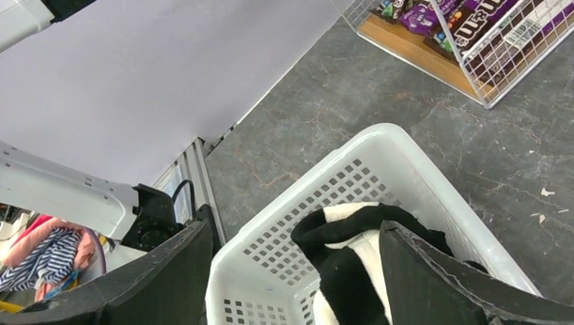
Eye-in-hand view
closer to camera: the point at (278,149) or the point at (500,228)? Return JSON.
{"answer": "point at (500,228)"}

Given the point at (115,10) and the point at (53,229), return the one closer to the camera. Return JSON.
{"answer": "point at (115,10)"}

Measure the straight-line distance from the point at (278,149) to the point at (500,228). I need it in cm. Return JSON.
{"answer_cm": 37.0}

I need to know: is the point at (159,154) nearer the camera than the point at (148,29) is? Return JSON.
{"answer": false}

